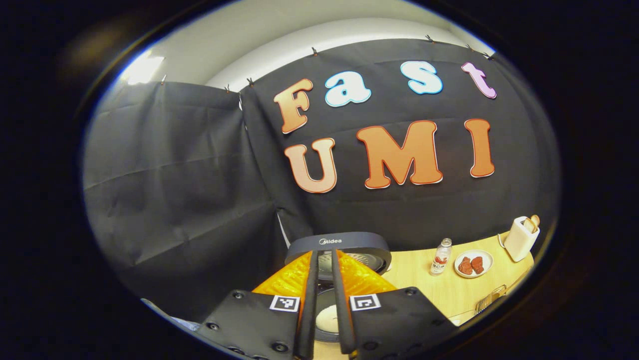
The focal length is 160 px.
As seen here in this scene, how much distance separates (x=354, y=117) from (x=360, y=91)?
16.6cm

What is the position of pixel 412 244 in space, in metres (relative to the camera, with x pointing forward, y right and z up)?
(0.708, 0.507, -0.391)

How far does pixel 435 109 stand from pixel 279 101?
90.6 cm

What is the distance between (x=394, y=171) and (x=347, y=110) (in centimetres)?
42.1

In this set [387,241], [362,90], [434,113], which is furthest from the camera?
[387,241]

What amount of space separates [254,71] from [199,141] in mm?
851

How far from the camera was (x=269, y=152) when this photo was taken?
1059mm

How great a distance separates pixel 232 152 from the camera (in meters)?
0.908

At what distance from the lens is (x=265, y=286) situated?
0.238ft

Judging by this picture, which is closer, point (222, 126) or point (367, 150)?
point (367, 150)

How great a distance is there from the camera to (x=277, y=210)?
1.160 m

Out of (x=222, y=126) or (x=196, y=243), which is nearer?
(x=196, y=243)

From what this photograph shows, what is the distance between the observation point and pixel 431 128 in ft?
1.798

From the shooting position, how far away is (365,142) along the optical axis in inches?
28.79

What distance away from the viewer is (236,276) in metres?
0.691

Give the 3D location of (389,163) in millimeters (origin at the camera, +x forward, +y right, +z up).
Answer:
(698, 323, 97)

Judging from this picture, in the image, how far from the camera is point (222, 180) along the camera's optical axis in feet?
2.604

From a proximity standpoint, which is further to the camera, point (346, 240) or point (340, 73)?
point (340, 73)

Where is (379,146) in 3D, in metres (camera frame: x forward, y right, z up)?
(0.699, 0.279, 0.190)

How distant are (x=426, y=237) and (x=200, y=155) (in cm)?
131.9

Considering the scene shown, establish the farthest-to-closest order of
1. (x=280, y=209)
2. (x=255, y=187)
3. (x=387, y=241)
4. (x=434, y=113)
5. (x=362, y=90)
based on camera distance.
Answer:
(x=280, y=209) → (x=255, y=187) → (x=387, y=241) → (x=362, y=90) → (x=434, y=113)

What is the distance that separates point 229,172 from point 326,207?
2.115 ft

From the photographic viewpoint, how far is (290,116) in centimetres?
88.9
